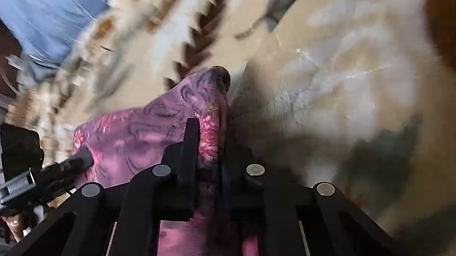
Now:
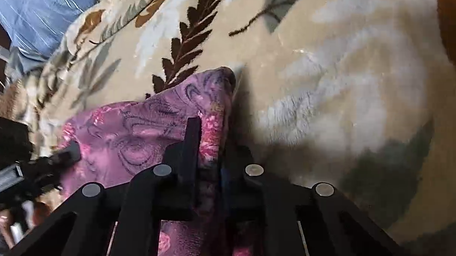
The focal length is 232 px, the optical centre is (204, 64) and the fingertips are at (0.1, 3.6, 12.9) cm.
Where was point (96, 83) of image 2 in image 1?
[110, 88]
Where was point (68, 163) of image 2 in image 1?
[81, 169]
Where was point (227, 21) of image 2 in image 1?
[232, 25]
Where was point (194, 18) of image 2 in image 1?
[202, 23]
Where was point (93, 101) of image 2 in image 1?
[107, 105]
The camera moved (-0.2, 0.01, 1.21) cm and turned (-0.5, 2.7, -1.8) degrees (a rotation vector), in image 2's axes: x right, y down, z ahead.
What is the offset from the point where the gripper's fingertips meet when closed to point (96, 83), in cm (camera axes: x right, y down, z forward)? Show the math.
Same point in image 1: (110, 88)
Lens distortion: small
With the camera's turn undone = (110, 88) rotated by (0.5, -2.7, 1.8) degrees = (96, 83)
Parallax in x = 96 - 96 = 0 px, too small to triangulate
Depth ~ 30.4 cm
Right of the camera ~ -15.4 cm
Down from the camera ~ 2.7 cm
Offset = (right, down, depth) - fingertips = (-15.4, 2.7, 30.4) - (0.1, 3.6, 12.9) = (-15.5, -0.9, 17.5) cm
Would closing now pinch that exact spot? no
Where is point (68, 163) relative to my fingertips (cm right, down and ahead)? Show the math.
Same point in image 1: (81, 169)
Lens distortion: too large to triangulate
Depth ~ 19.0 cm
Right of the camera ~ -13.7 cm
Down from the camera ~ 10.0 cm
Offset = (right, down, depth) - fingertips = (-13.7, 10.0, 19.0) - (0.1, 3.6, 12.9) = (-13.8, 6.4, 6.1) cm
Would closing now pinch that exact spot? no
